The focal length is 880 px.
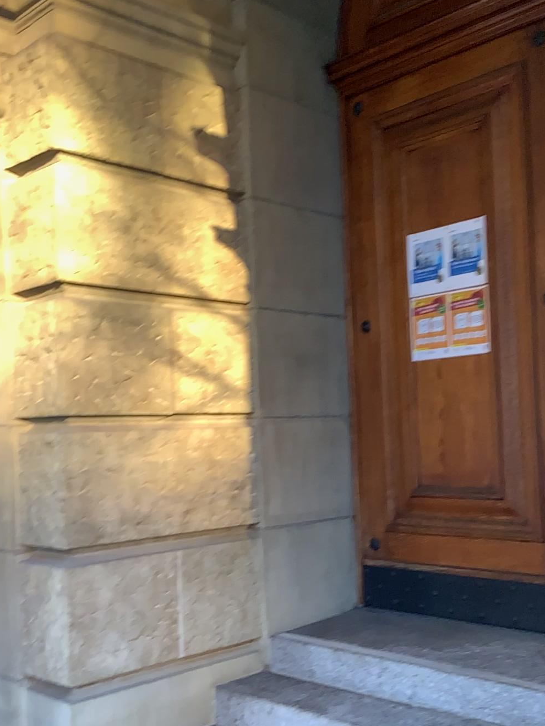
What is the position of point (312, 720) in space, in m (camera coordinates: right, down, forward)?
(0.16, 1.36, 3.28)

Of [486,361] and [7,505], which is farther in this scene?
[486,361]

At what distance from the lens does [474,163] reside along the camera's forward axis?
3964 millimetres

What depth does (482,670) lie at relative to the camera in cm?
318

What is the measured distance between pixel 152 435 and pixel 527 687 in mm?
1732

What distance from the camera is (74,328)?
3.40m

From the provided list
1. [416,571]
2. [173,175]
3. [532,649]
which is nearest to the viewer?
[532,649]

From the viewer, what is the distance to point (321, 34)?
176 inches

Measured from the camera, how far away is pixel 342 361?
4.44 metres

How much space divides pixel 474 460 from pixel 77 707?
6.44 ft

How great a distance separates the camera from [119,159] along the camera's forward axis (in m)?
3.63

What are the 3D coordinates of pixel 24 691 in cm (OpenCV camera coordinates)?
(-99, 131, 344)

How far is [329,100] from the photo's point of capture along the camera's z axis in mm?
4523

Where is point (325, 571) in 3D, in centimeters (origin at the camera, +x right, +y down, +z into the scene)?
(26, 102, 423)

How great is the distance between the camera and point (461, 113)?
158 inches

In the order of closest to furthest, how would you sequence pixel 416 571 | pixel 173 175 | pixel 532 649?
1. pixel 532 649
2. pixel 173 175
3. pixel 416 571

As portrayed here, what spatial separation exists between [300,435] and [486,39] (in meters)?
1.95

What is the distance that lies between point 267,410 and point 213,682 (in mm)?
1226

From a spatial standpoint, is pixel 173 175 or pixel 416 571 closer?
pixel 173 175

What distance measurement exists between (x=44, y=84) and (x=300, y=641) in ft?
8.43

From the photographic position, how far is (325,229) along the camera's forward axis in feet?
14.5

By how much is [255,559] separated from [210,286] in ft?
4.08
